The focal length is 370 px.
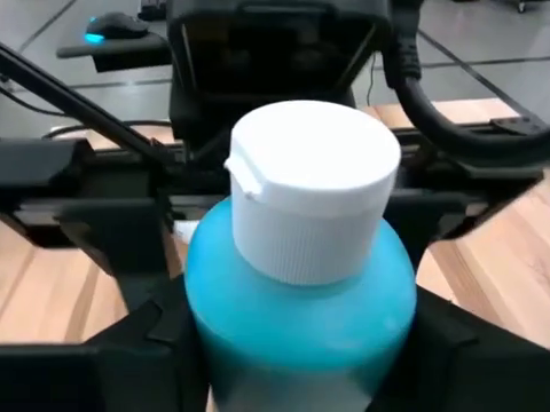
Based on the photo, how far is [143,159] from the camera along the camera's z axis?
12.5cm

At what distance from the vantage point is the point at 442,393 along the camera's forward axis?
0.063 m

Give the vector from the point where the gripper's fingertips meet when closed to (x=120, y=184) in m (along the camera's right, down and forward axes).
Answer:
(-0.054, -0.026, 0.008)

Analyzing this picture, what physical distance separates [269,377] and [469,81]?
319.9 centimetres

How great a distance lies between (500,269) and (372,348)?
39.6 cm

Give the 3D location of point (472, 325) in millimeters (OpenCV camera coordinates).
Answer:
(35, 21, 67)

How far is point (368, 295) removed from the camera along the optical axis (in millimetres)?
67

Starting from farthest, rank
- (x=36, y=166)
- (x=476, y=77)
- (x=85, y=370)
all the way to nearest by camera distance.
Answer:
(x=476, y=77), (x=36, y=166), (x=85, y=370)

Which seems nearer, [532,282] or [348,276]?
[348,276]

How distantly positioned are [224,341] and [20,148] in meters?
0.094

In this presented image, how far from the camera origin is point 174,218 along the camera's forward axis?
0.133m

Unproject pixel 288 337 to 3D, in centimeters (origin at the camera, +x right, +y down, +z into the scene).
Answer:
(0.2, 2.2, 6.3)

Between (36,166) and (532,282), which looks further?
(532,282)

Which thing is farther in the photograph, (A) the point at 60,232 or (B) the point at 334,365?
(A) the point at 60,232

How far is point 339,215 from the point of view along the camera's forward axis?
0.056 meters

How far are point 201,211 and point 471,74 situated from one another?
3.269 metres

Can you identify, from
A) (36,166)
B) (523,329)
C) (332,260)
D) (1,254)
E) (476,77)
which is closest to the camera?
(332,260)

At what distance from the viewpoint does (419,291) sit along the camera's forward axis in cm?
8.2

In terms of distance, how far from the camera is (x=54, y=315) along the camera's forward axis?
1.093ft

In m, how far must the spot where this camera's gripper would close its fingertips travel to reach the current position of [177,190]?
0.050

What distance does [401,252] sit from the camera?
3.13 inches

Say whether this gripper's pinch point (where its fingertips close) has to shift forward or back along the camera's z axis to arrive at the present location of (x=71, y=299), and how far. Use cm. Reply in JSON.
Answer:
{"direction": "forward", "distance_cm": 23.8}

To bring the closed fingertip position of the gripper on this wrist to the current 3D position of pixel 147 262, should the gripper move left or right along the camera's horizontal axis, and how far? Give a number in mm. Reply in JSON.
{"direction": "left", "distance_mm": 46}

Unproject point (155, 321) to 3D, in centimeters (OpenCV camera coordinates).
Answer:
(-2.1, 2.1, 6.5)

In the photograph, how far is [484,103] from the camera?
658 millimetres

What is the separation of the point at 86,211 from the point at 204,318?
0.200ft
